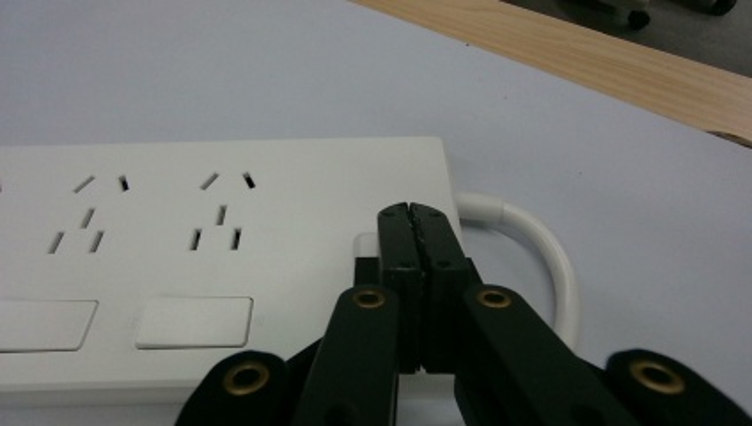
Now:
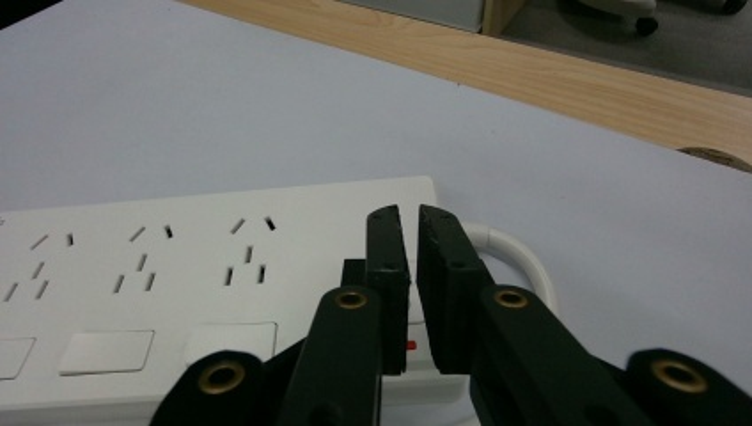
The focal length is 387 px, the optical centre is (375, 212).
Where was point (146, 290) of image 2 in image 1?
[91, 251]
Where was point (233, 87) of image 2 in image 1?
[211, 30]
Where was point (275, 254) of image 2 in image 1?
[254, 217]
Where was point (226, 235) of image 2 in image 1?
[194, 191]
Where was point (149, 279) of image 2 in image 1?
[96, 239]
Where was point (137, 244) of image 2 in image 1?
[83, 195]
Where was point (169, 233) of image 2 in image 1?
[124, 185]
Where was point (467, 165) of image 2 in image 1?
[476, 133]
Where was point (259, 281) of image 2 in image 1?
[233, 247]
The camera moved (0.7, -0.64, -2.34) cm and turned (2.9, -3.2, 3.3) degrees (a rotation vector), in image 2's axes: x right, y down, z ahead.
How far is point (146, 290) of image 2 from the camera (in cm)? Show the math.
Same point in image 1: (91, 251)
Lens distortion: small
Corrected for the turn = (91, 251) rotated by (-2.9, 3.2, -3.3) degrees = (124, 284)
Disparity in x = 124 - 146 = -22 px
Pixels from centre = 124 - 375 = -251 px
Depth = (focal length * move right - pixels from centre * move ahead) / disparity = (387 * 0.7 - (-251) * (-2.34)) / (-22) = (270.9 - 587.34) / (-22) = -316.44 / (-22) = 14.4 cm
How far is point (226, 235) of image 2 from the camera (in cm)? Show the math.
Same point in image 1: (194, 191)
Lens distortion: small
Corrected for the turn = (194, 191) rotated by (-2.9, 3.2, -3.3) degrees = (219, 220)
Disparity in y = 220 - 235 = -15 px
Pixels from centre = 220 - 212 = 8 px
Depth = (focal length * move down - pixels from centre * move ahead) / disparity = (387 * (-0.64) - 8 * (-2.34)) / (-15) = (-247.68 - (-18.72)) / (-15) = -228.96 / (-15) = 15.3 cm
